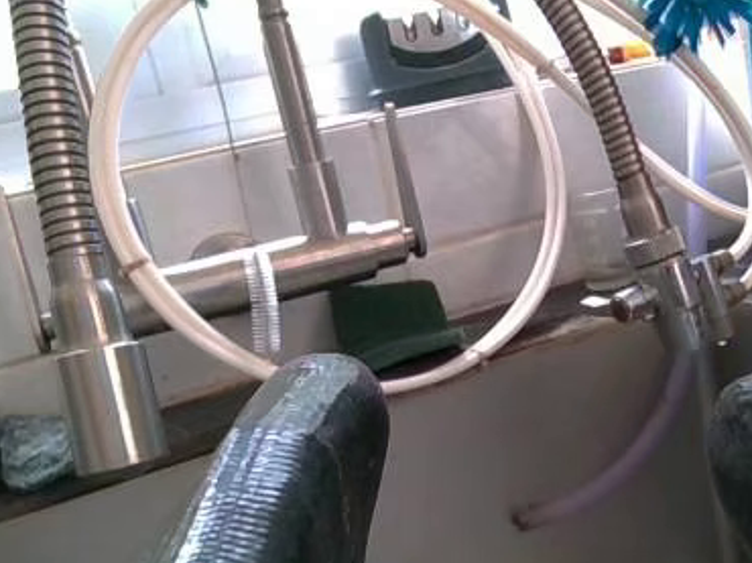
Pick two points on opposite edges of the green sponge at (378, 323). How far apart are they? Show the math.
Real size ≈ 6.0 cm
Edge pixels: (338, 336), (441, 304)
Apparent size = √((441 − 338)² + (336 − 304)²) = 108 px
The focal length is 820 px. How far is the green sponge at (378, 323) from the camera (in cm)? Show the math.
Distance from the camera = focal length × real size ÷ apparent size = 820 × 6.0 ÷ 108 = 45.6 cm
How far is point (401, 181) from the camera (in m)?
0.431
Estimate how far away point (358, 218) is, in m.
0.430
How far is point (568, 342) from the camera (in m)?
0.449
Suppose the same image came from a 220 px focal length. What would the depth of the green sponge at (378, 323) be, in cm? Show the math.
Distance from the camera = focal length × real size ÷ apparent size = 220 × 6.0 ÷ 108 = 12.2 cm
